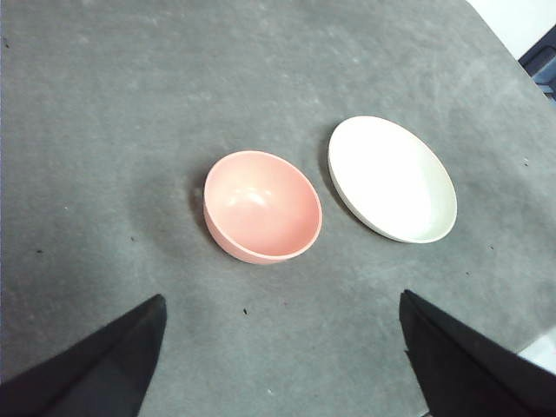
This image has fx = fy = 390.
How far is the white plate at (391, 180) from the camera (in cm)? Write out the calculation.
Real size: about 20.0 cm
Opposite edges: (337, 126), (445, 234)
Size in pixels = sqrt((445 - 337)^2 + (234 - 126)^2) = 153 px
Depth = focal length * real size / size in pixels = 390 * 20.0 / 153 = 51.0 cm
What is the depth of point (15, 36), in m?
0.420
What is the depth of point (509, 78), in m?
0.913
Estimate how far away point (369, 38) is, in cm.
73.4
